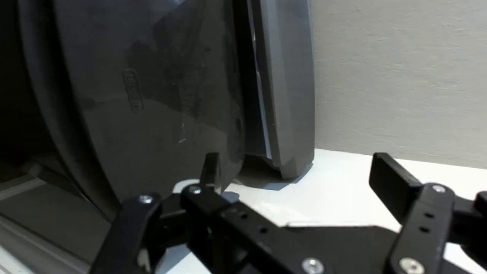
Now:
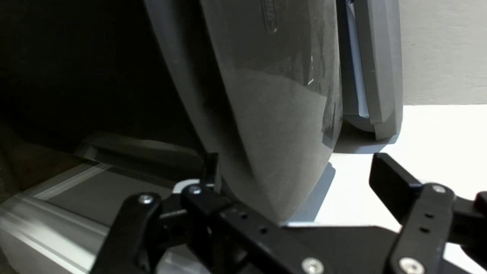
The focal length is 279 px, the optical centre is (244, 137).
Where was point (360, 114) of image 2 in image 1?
[267, 156]
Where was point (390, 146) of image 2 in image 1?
[294, 184]
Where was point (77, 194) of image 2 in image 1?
[17, 202]
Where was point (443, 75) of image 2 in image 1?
[351, 128]
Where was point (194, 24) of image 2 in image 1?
[71, 111]
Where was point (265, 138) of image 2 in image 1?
[131, 180]
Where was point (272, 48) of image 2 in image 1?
[138, 122]
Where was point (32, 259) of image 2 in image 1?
out of view
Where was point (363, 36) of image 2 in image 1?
[266, 97]
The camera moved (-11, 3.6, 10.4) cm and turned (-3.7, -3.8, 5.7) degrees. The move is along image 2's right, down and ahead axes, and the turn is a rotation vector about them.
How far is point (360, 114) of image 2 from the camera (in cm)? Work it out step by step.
In image 1: (267, 156)
Lens distortion: small
Corrected for the turn = (267, 156) rotated by (3.7, 3.8, -5.7) degrees = (287, 135)
Disparity in x = 287 − 360 = -73 px
Pixels from centre = 287 − 244 = 43 px
Depth = (focal length × move right − pixels from centre × move ahead) / disparity = (279 × (-11) − 43 × 10.4) / (-73) = (-3069 − 447.2) / (-73) = -3516.2 / (-73) = 48.2 cm
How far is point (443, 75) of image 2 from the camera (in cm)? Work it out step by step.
In image 1: (351, 128)
Lens distortion: small
Corrected for the turn = (351, 128) rotated by (3.7, 3.8, -5.7) degrees = (371, 98)
Disparity in x = 371 − 443 = -72 px
Pixels from centre = 371 − 244 = 127 px
Depth = (focal length × move right − pixels from centre × move ahead) / disparity = (279 × (-11) − 127 × 10.4) / (-72) = (-3069 − 1320.8) / (-72) = -4389.8 / (-72) = 61.0 cm
